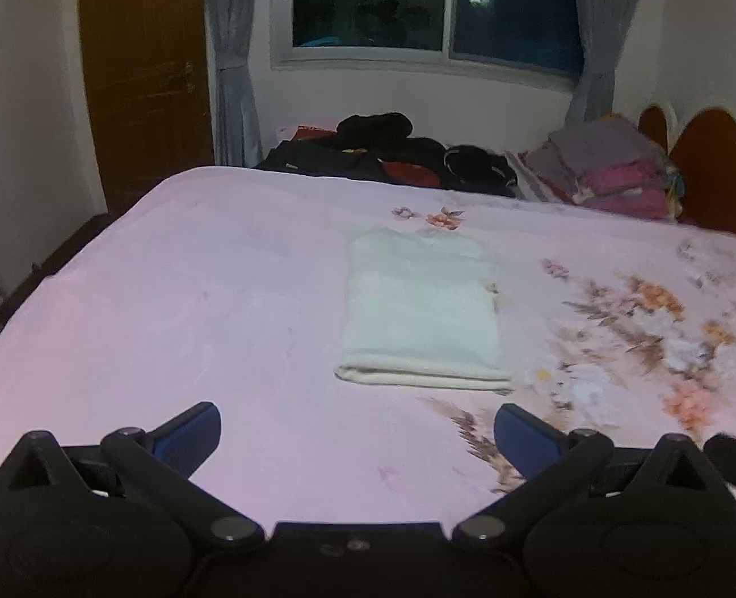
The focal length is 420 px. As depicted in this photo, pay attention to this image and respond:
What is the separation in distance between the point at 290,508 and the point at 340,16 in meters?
2.232

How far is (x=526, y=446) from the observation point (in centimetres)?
11.6

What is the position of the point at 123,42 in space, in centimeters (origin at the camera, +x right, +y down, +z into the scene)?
(-137.1, -146.3, 174.6)

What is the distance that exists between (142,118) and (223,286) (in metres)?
2.127

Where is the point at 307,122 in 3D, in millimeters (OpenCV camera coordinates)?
(-317, -942, 2083)

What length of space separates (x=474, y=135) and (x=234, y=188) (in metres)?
1.696

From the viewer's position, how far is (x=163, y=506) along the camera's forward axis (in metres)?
0.062

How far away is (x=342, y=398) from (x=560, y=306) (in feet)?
1.124

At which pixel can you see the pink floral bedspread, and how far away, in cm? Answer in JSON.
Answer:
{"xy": [200, 307], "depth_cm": 48.5}

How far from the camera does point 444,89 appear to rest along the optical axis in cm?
197.8

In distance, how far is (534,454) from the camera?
111 millimetres

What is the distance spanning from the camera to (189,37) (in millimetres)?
1757

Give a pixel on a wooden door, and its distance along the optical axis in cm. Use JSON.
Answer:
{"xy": [142, 68], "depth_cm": 184.6}

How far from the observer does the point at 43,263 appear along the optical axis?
1885 millimetres

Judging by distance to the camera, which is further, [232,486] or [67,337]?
[67,337]

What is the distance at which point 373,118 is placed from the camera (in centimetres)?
169.4

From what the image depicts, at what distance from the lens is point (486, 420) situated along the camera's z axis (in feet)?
1.295

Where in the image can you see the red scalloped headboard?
(709, 160)

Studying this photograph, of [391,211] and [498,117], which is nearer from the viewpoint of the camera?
[391,211]

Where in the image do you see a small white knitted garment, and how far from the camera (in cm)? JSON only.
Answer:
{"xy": [420, 312], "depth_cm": 49.8}

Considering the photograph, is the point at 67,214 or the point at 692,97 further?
the point at 67,214
